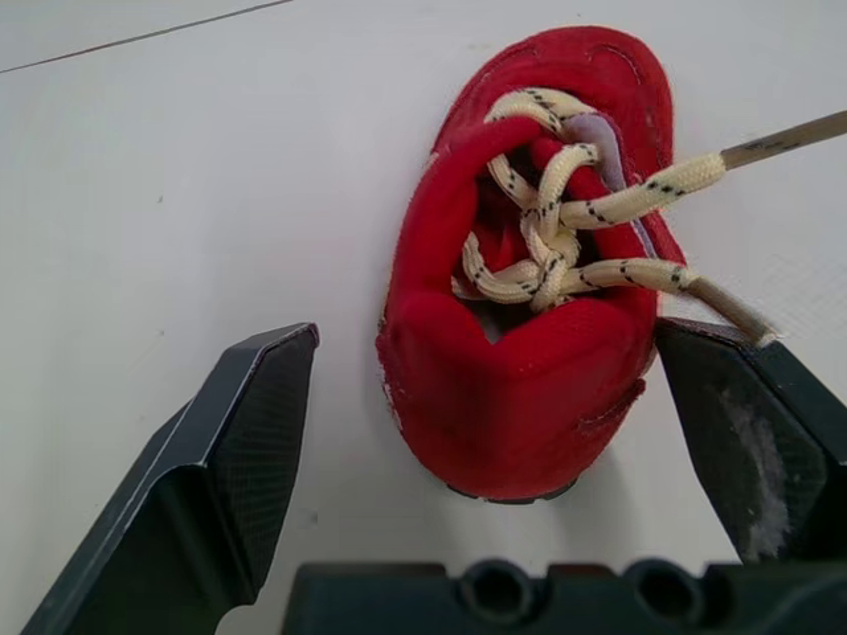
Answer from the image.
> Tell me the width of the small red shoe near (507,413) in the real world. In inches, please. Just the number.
1.9
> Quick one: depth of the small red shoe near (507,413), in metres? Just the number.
0.080
